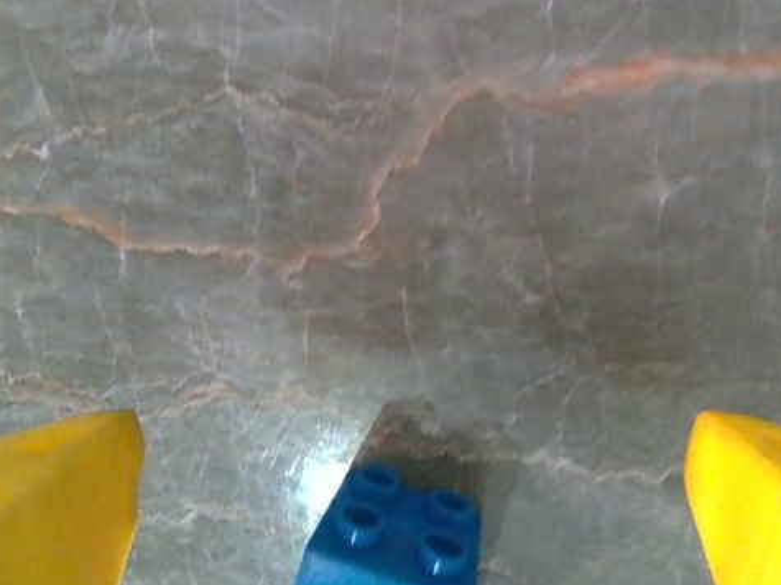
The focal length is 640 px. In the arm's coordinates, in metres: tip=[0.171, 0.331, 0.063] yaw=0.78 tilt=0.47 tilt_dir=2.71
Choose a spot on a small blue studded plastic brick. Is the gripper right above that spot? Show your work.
Small blue studded plastic brick: at (387, 543)
Where the gripper would land: (455, 359)
Gap right in the image: about -0.010 m
Gap up in the image: about -0.030 m
Image right, in the arm's axes = (cos(yaw), sin(yaw)) = (cos(0.78), sin(0.78)) = (0.711, 0.703)
Image up, in the arm's axes = (-sin(yaw), cos(yaw)) = (-0.703, 0.711)
Move = gap right * image right + gap up * image up = -0.010 * (0.711, 0.703) + (-0.030) * (-0.703, 0.711) = (0.014, -0.028) m
Goal = tip + move = (0.171, 0.331) + (0.014, -0.028) = (0.185, 0.303) m
Distance to move = sqrt(0.014^2 + (-0.028)^2) = 0.031 m
Lined up (within 0.02 m)? 0.031 >= 0.02, so no
